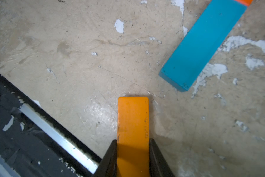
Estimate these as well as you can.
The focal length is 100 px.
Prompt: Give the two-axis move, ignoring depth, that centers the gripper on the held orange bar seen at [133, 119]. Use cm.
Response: 0.1 centimetres to the right, 2.5 centimetres up

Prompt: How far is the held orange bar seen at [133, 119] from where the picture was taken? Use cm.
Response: around 8.9 centimetres

